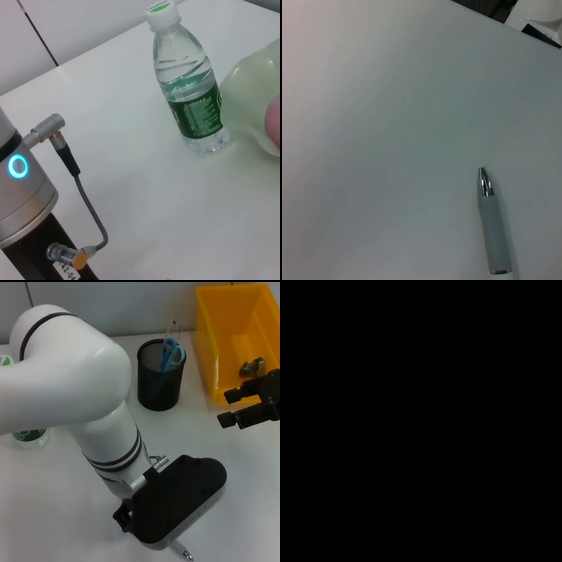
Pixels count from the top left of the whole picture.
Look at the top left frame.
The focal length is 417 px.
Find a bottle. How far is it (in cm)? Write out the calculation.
Location: (188, 85)
Edges: (156, 2), (215, 150)
Apparent size = √((215 - 156)² + (150 - 2)²) = 159 px
Actual size ≈ 17.9 cm
Distance = focal length · actual size / apparent size = 417 · 17.9 / 159 = 46.9 cm
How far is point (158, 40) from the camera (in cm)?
42.0
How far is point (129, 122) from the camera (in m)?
0.591
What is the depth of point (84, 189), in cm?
50.7
